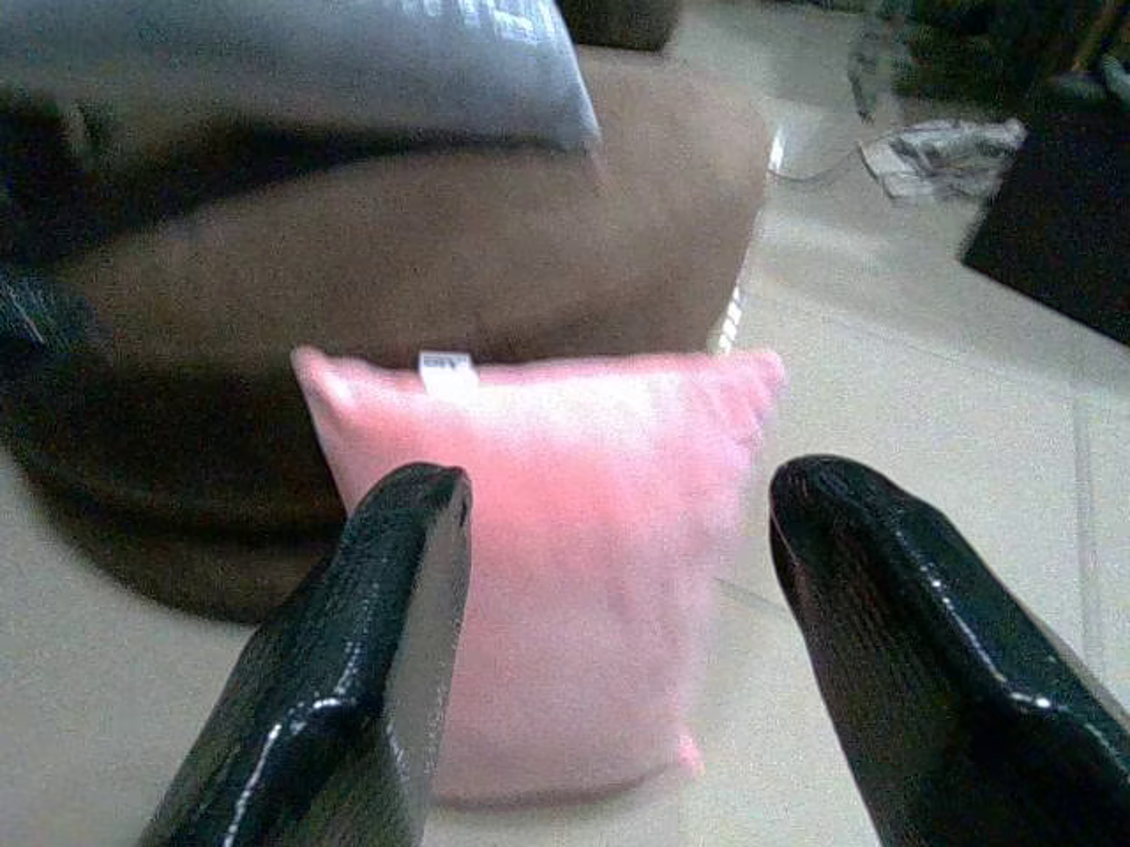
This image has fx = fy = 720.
Q1. Hey, how wide's the small white label in cm?
A1. 3.2

Q2. Now find how far the pink pillow at pixel (610, 466) is from the small white label at pixel (449, 374). Measure in cm.
A2. 10.6

